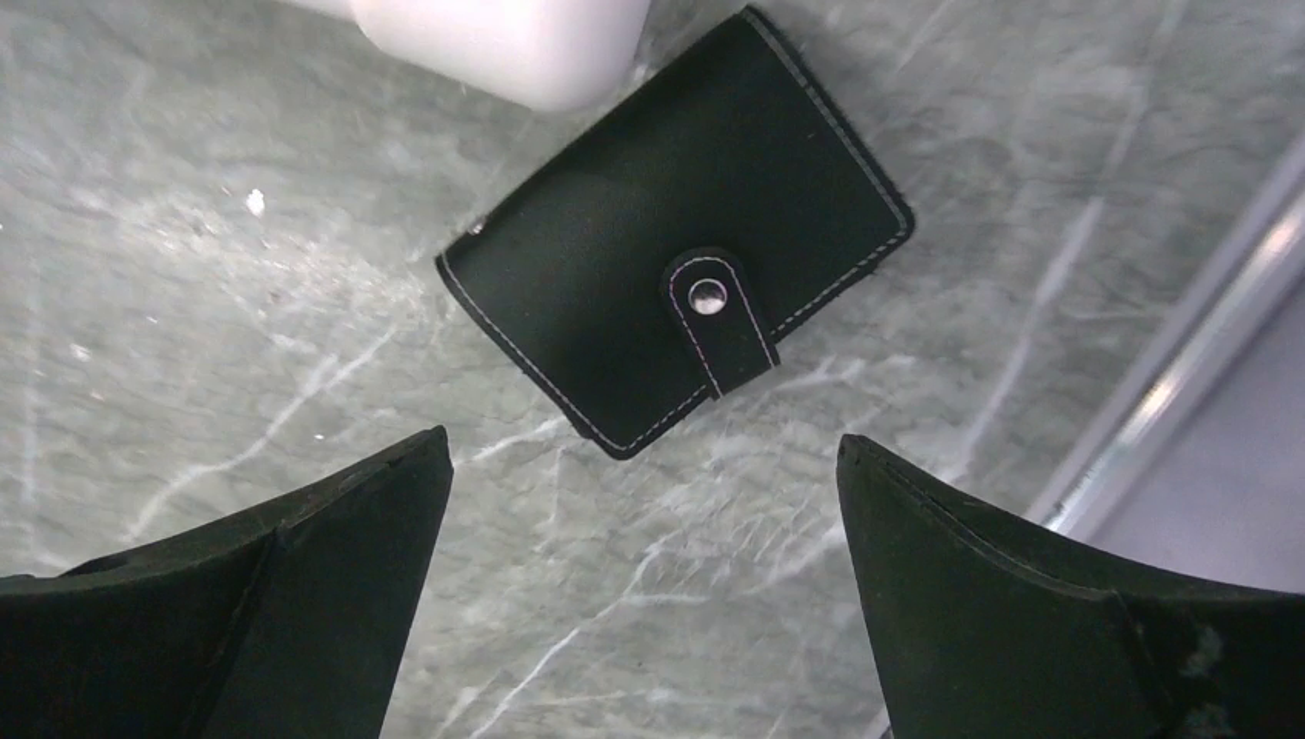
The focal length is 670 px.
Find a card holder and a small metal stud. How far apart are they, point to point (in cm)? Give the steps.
Card holder: pixel (713, 211), depth ≈ 16.7 cm
Small metal stud: pixel (708, 296), depth ≈ 17.0 cm
Offset across the image ≈ 2.1 cm
Depth offset = 17.0 − 16.7 = 0.3 cm
Straight-line distance = √(offset across the image² + depth offset²) = √(2.1² + 0.3²) = 2.1 cm
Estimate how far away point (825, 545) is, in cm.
22.4
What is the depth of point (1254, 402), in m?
0.205
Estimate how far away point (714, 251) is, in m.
0.167
